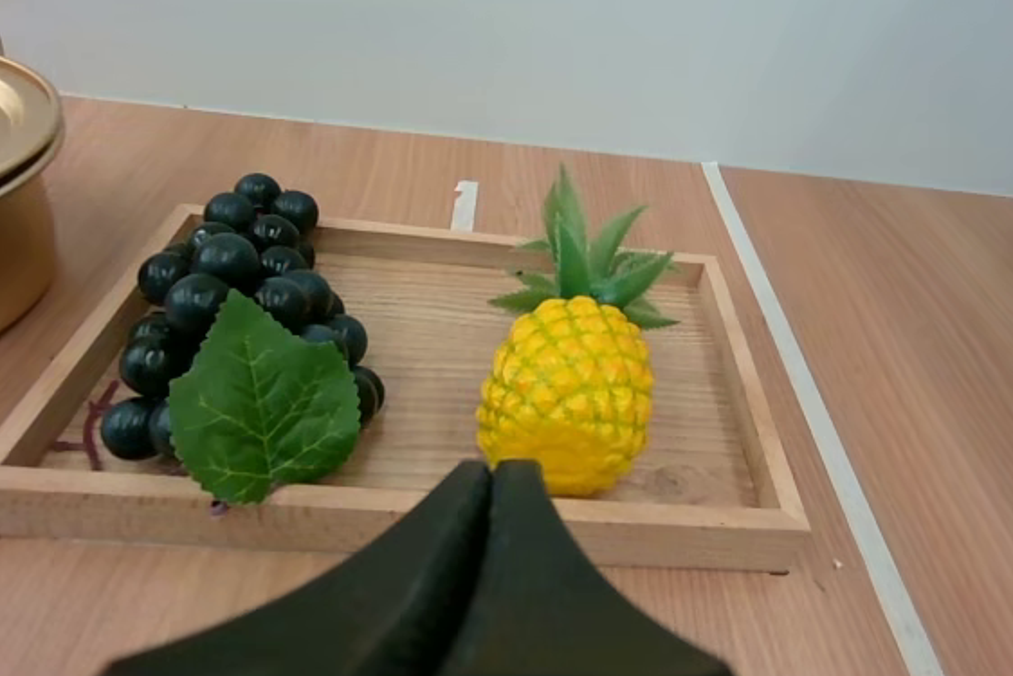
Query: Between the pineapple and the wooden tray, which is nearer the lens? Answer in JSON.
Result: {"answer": "pineapple"}
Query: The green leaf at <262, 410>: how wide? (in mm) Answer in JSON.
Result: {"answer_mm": 52}
